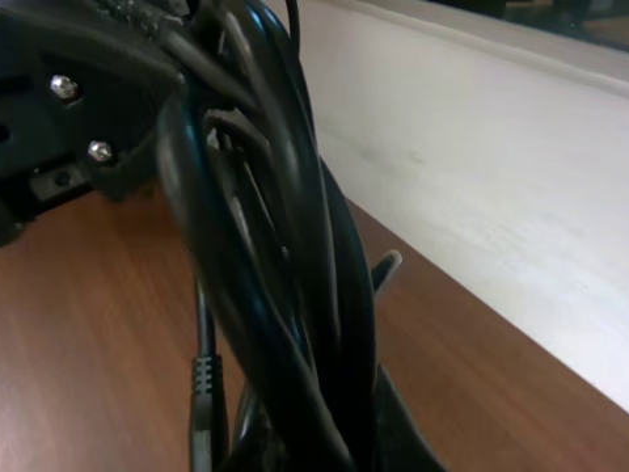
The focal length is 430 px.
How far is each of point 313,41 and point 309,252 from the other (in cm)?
84.0

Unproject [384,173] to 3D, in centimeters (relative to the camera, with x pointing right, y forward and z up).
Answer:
(13.1, 78.2, 11.5)

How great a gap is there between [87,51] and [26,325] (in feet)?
2.152

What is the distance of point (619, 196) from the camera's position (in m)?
0.444

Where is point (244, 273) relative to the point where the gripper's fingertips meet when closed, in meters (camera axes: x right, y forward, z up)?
(-0.017, -0.030, 0.029)

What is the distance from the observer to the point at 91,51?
11.5 centimetres

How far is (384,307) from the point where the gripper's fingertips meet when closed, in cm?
58.7

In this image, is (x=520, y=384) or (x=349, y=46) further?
(x=349, y=46)

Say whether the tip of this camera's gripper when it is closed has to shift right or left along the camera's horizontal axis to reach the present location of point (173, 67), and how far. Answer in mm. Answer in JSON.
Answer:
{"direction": "left", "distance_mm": 39}

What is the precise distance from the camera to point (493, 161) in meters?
0.570

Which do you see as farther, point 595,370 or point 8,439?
point 595,370

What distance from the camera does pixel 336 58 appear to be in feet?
2.577

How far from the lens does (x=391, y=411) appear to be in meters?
0.069

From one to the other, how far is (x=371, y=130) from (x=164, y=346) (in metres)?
0.494

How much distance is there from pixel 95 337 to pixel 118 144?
56.6 centimetres

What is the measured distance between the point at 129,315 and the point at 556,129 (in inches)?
25.06

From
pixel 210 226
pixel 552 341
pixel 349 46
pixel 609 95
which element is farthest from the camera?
pixel 349 46

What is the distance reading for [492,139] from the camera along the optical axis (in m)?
0.560

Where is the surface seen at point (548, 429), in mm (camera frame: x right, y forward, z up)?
(292, 508, -241)

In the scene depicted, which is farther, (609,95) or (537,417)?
(537,417)

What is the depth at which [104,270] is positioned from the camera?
72.9 centimetres

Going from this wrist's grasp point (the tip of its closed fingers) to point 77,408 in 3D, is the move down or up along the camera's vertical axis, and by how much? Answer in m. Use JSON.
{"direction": "down", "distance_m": 0.176}

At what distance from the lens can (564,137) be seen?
475 millimetres

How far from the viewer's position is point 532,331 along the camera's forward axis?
611mm

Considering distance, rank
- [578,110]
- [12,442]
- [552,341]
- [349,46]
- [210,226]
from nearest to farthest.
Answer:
1. [210,226]
2. [578,110]
3. [12,442]
4. [552,341]
5. [349,46]

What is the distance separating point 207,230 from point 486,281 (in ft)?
2.166

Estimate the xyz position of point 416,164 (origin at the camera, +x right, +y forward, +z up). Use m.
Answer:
(0.171, 0.702, 0.119)
